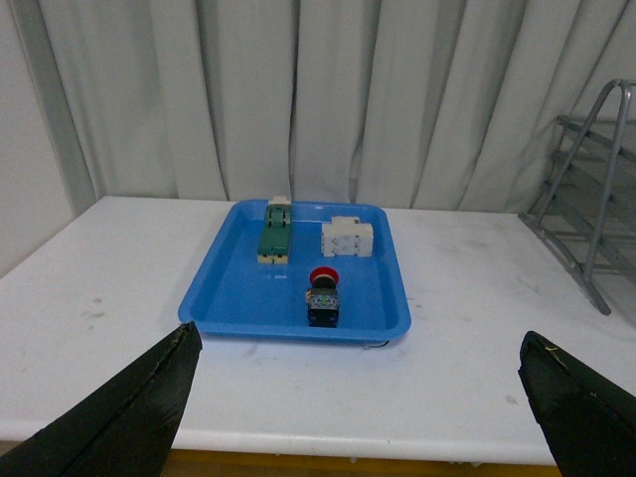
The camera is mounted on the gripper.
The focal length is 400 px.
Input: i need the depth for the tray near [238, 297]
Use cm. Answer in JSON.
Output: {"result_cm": 51.0}
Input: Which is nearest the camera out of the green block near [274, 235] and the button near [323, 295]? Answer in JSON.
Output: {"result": "button"}
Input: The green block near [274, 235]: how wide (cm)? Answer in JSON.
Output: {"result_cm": 4.3}
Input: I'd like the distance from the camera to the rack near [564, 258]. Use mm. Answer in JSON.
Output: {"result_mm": 610}
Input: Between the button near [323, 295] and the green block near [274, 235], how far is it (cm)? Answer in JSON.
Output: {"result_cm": 15.8}
